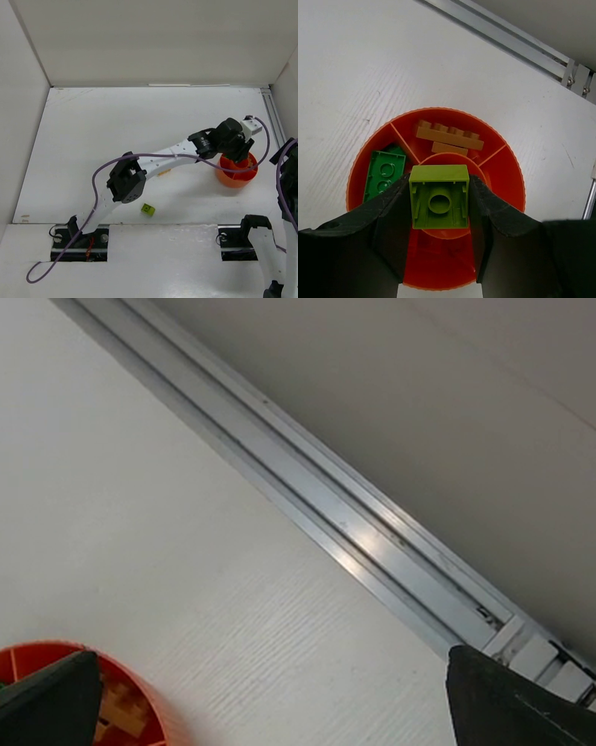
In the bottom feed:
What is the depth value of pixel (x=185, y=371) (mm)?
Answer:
540
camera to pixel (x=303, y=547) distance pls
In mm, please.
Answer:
447
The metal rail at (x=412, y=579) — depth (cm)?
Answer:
45.2
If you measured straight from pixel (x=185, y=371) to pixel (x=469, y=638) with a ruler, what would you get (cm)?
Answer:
32.9
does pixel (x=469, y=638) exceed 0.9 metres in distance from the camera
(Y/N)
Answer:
N
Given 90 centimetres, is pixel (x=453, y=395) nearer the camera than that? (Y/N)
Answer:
Y
